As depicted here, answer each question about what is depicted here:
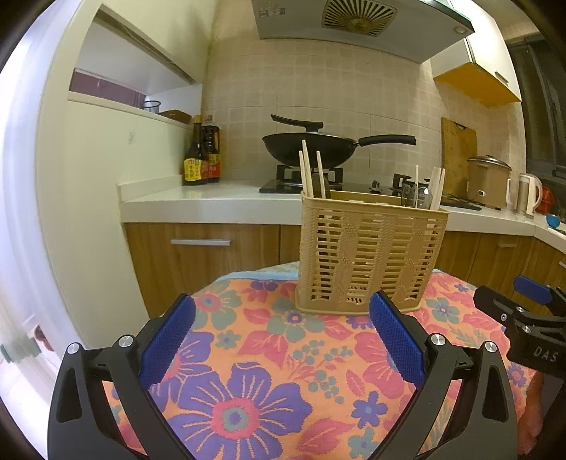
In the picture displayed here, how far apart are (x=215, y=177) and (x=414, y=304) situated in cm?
82.5

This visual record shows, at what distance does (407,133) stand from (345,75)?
43.1 centimetres

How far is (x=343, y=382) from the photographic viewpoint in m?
0.16

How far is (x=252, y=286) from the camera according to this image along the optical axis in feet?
1.04

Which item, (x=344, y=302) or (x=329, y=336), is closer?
(x=329, y=336)

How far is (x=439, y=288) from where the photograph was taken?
11.84 inches

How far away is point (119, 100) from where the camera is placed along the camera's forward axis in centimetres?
82.0

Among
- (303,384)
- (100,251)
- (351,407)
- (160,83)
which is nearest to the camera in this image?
(351,407)

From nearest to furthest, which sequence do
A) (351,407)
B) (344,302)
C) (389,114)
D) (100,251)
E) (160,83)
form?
(351,407)
(344,302)
(100,251)
(160,83)
(389,114)

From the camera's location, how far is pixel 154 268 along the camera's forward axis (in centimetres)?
48.8

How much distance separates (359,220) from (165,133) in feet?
2.29

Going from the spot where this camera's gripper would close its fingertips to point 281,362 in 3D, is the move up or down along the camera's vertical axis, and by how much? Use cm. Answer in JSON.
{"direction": "down", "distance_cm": 9.1}

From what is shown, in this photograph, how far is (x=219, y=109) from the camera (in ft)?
2.91

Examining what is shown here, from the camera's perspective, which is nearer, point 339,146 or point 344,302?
point 344,302

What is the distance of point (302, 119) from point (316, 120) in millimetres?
61

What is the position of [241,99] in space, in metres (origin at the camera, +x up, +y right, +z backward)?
(0.639, -0.197, -0.875)

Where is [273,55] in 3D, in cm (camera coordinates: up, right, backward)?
(88.0, -4.7, -79.7)

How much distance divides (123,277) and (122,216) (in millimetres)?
156

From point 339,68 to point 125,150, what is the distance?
3.255 feet

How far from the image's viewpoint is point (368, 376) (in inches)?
6.55

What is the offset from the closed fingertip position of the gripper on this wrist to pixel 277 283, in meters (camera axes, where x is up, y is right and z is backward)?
(-0.040, -0.009, -0.198)

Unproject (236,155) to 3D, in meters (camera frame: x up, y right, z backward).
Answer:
(0.371, -0.218, -0.960)

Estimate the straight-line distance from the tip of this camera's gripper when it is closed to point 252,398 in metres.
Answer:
0.11

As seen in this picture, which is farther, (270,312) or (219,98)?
(219,98)

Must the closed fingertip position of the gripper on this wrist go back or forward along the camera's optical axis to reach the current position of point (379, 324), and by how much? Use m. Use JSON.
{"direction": "back", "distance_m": 0.033}

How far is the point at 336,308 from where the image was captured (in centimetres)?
26.0

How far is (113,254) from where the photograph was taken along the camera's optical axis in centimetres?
40.6
